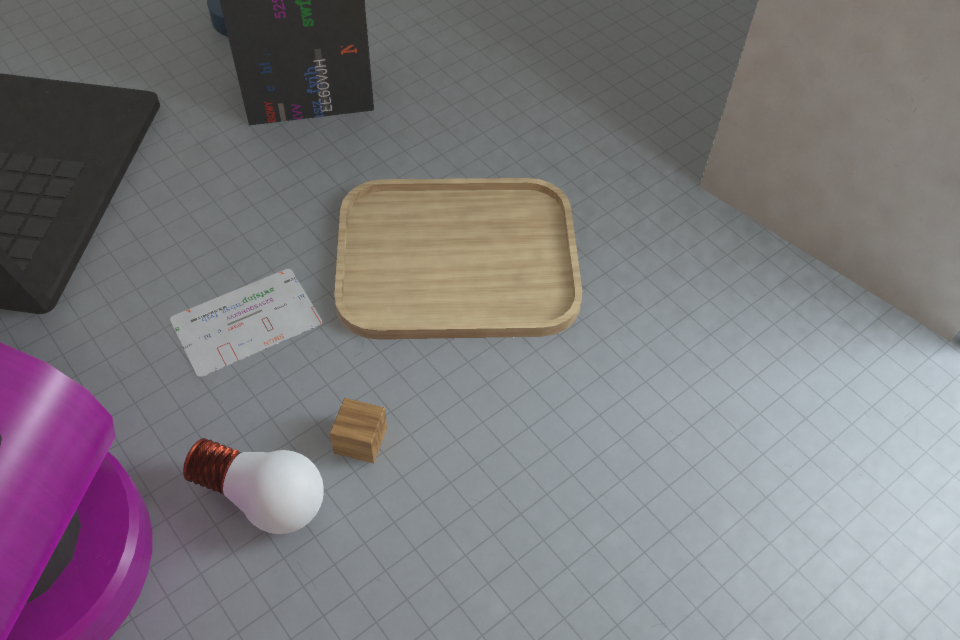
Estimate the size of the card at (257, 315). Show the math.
Real span ≈ 8.5 cm
Edges: (184, 347), (306, 294)
Span in pixels = sqrt((306 - 184)^2 + (347 - 294)^2) = 133 px
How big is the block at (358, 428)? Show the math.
Real span ≈ 3.3 cm
Edges: (351, 457), (365, 403)
Span in pixels = sqrt((365 - 351)^2 + (457 - 403)^2) = 56 px
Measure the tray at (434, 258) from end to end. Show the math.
Real span ≈ 16.4 cm
Edges: (337, 259), (577, 257)
Span in pixels = sqrt((577 - 337)^2 + (259 - 257)^2) = 240 px
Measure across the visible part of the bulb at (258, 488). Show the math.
Real span ≈ 8.1 cm
Edges: (184, 477), (322, 498)
Span in pixels = sqrt((322 - 184)^2 + (498 - 477)^2) = 140 px
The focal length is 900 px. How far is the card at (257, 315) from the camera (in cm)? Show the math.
Distance from the camera = focal length * real span / span in pixels = 900 * 8.5 / 133 = 57.5 cm
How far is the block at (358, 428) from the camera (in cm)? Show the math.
Distance from the camera = focal length * real span / span in pixels = 900 * 3.3 / 56 = 53.0 cm
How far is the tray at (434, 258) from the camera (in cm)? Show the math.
Distance from the camera = focal length * real span / span in pixels = 900 * 16.4 / 240 = 61.5 cm
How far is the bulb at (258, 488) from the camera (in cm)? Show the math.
Distance from the camera = focal length * real span / span in pixels = 900 * 8.1 / 140 = 52.1 cm
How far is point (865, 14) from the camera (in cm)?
50.5
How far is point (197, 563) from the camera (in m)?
0.50
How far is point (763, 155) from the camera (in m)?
0.62
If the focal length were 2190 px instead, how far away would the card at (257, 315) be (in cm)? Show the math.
Distance from the camera = focal length * real span / span in pixels = 2190 * 8.5 / 133 = 140.0 cm
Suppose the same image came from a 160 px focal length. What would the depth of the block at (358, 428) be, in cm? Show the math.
Distance from the camera = focal length * real span / span in pixels = 160 * 3.3 / 56 = 9.4 cm
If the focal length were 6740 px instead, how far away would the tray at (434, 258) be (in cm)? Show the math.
Distance from the camera = focal length * real span / span in pixels = 6740 * 16.4 / 240 = 460.6 cm
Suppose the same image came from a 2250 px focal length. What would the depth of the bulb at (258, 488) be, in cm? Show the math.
Distance from the camera = focal length * real span / span in pixels = 2250 * 8.1 / 140 = 130.2 cm
